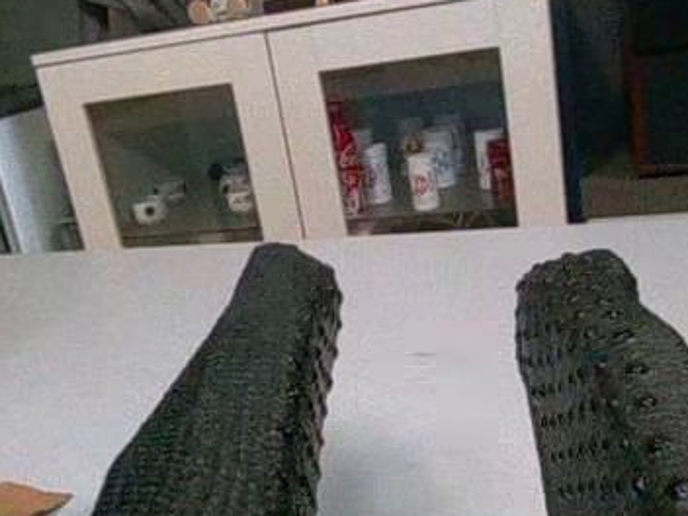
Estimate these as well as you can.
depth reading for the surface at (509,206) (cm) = 107
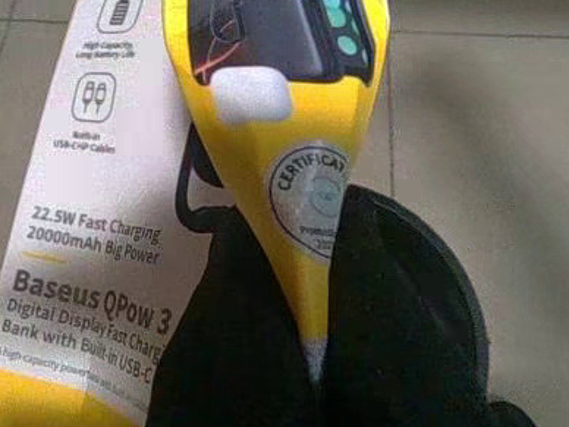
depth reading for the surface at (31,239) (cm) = 13
